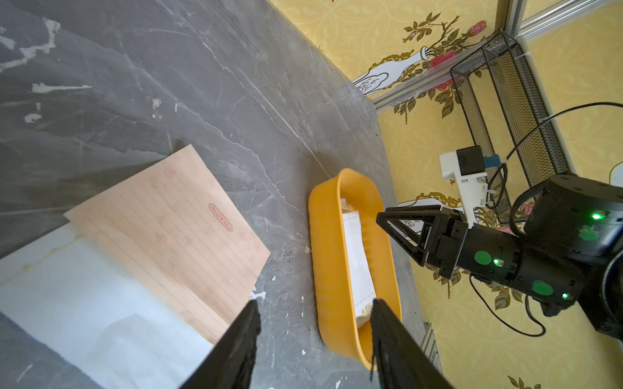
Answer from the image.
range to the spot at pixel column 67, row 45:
15.3 centimetres
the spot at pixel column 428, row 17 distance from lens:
51.8 centimetres
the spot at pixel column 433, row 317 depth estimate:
68.8 centimetres
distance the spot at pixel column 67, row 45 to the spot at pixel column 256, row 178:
17.3 centimetres
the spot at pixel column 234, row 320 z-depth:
7.8 centimetres
